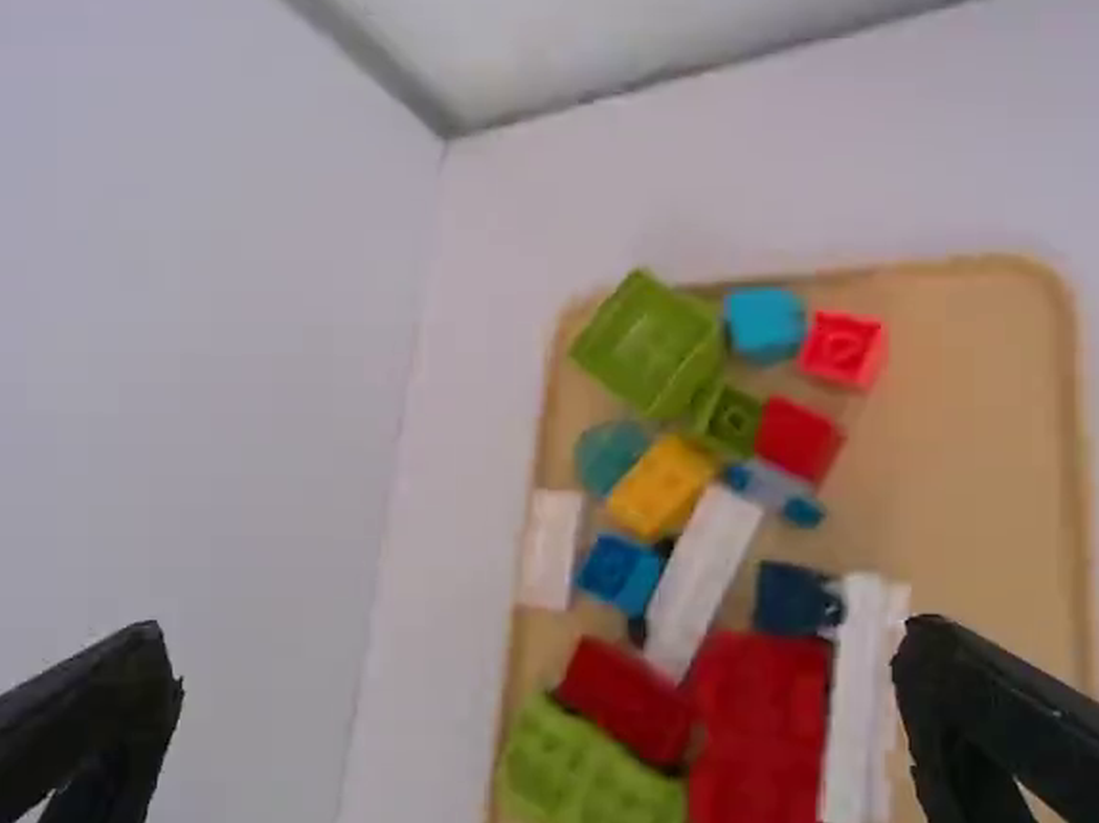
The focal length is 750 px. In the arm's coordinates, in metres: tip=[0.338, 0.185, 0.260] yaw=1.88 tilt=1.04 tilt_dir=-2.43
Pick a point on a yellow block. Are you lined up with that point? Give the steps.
Yellow block: pixel (663, 487)
Going straight down, the gripper lands at: (916, 726)
Gap right in the picture ~ -0.093 m
Gap up in the picture ~ 0.115 m
Picture right, in the arm's axes = (cos(yaw), sin(yaw)) = (cos(1.88), sin(1.88)) = (-0.304, 0.953)
Picture up, in the arm's axes = (-sin(yaw), cos(yaw)) = (-0.953, -0.304)
Move = gap right * picture right + gap up * picture up = -0.093 * (-0.304, 0.953) + 0.115 * (-0.953, -0.304) = (-0.081, -0.124) m
New position = tip + move = (0.338, 0.185) + (-0.081, -0.124) = (0.257, 0.061) m
Length of the move = sqrt((-0.081)**2 + (-0.124)**2) = 0.148 m
Lined up (within 0.02 m)? 0.148 >= 0.02, so no
